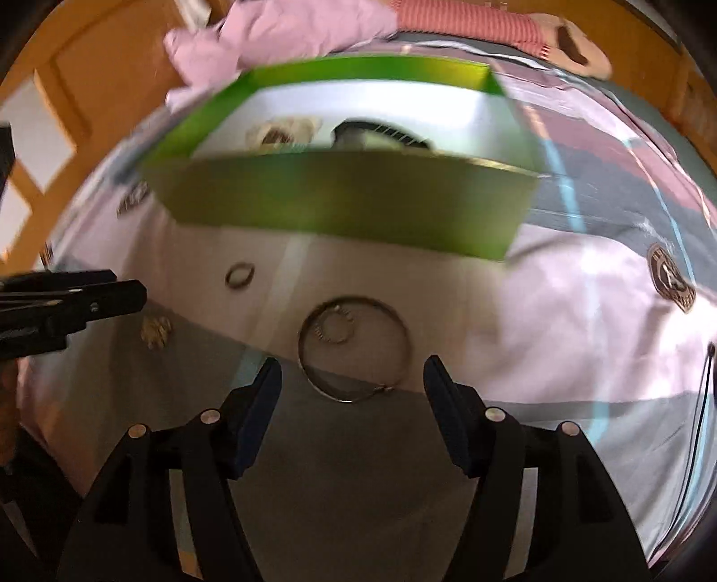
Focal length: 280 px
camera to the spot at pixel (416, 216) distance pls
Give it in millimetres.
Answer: The depth is 146 mm.
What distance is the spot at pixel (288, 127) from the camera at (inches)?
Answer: That's 8.1 in.
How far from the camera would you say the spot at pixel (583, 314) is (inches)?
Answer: Somewhere near 5.2 in.
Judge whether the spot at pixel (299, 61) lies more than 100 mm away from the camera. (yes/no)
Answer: yes
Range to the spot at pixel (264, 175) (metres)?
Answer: About 0.142 m from the camera.
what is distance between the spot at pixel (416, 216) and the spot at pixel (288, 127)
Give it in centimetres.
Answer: approx 14.9 cm
